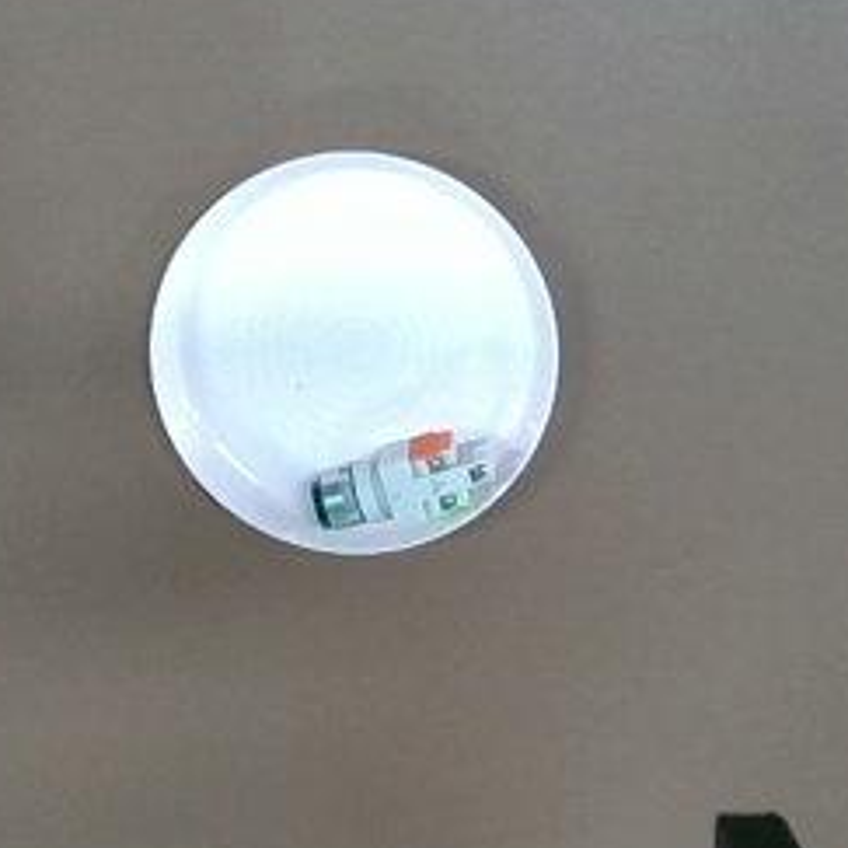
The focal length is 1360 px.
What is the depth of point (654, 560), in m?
0.636
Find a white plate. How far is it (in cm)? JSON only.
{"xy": [329, 326], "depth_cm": 61.6}
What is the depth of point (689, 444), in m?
0.625
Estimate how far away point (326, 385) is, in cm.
62.2
